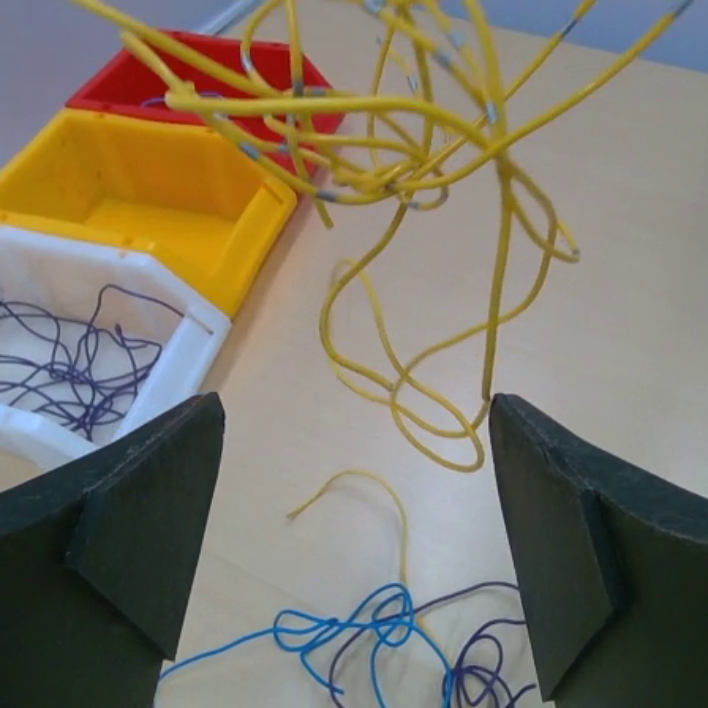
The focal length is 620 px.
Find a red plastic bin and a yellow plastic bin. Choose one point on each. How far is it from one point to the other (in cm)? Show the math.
Red plastic bin: pixel (124, 87), depth ~ 48.9 cm
Yellow plastic bin: pixel (165, 190), depth ~ 47.7 cm
Gap in the image plane ~ 9.3 cm
Depth gap = 48.9 - 47.7 = 1.2 cm
Distance = sqrt(gap in the image plane**2 + depth gap**2) = sqrt(9.3**2 + 1.2**2) = 9.4 cm
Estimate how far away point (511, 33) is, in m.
0.653
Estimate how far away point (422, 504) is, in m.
0.347
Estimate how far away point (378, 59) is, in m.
0.623
